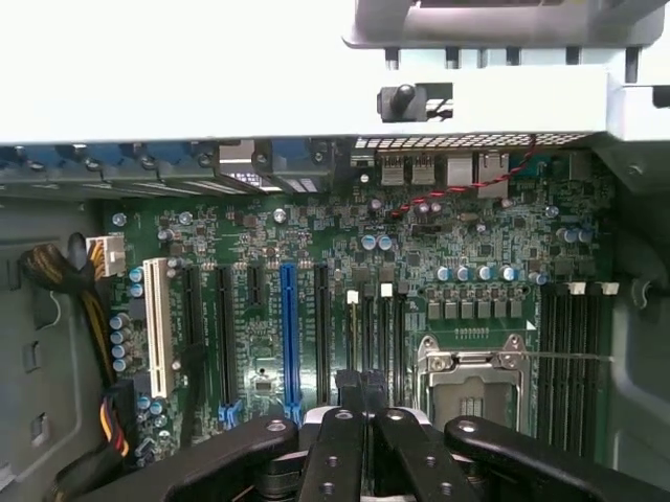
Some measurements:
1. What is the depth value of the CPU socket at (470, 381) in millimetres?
Approximately 267 mm.
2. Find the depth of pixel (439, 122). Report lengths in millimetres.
Approximately 109 mm.
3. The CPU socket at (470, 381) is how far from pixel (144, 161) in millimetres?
Approximately 228 mm.
